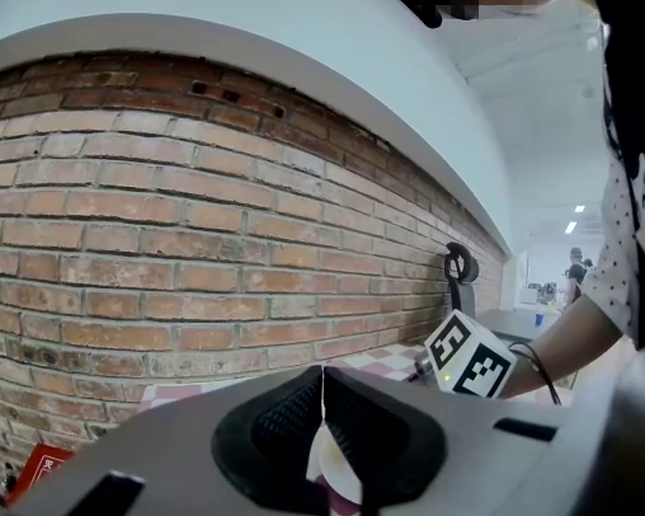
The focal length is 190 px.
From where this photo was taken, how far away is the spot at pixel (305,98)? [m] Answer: 0.458 metres
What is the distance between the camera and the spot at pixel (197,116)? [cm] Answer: 31.9 centimetres
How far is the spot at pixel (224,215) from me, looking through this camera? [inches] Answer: 14.1 inches
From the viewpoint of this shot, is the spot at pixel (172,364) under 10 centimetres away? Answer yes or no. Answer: No
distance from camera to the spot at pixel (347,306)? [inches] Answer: 20.5 inches
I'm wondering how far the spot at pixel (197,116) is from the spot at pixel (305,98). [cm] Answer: 29.4 centimetres
